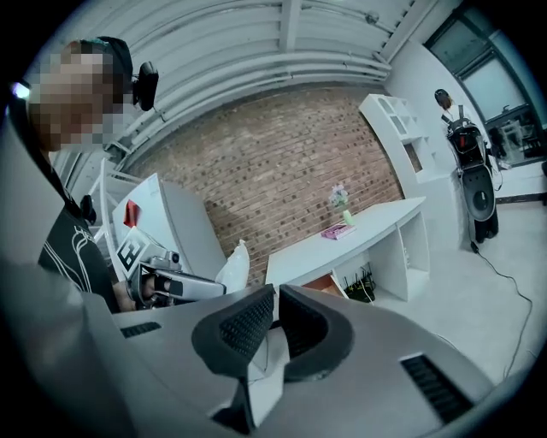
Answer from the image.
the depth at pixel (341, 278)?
Depth: 115.5 cm.
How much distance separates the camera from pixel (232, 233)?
Roughly 122.0 cm from the viewpoint.
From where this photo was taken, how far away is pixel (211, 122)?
It's about 124.8 cm away.
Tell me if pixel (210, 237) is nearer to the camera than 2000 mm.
Yes
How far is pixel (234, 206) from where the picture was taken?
The camera is 122.9 cm from pixel (234, 206).
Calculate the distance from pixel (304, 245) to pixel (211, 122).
It comes to 172.1 cm.
